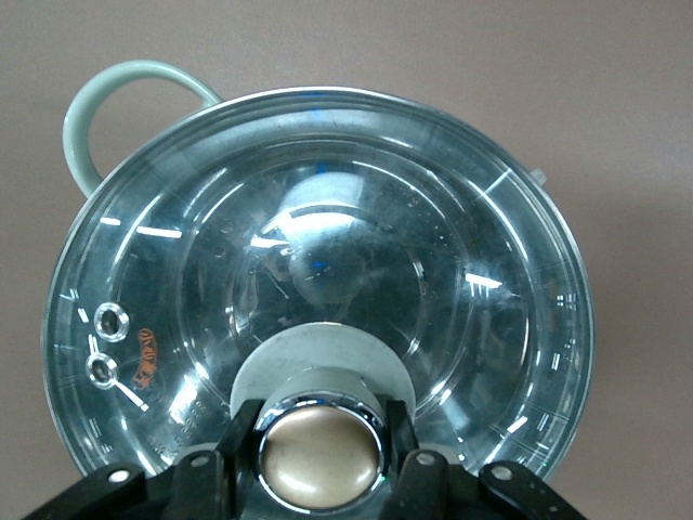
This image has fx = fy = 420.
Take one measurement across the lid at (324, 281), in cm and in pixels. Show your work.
Actual size ≈ 22.8 cm
Endpoints: (53, 280), (586, 283)
Apparent size = √((586 - 53)² + (283 - 280)²) = 533 px
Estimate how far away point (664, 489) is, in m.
0.376
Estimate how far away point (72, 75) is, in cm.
27.7
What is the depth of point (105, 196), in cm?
17.2
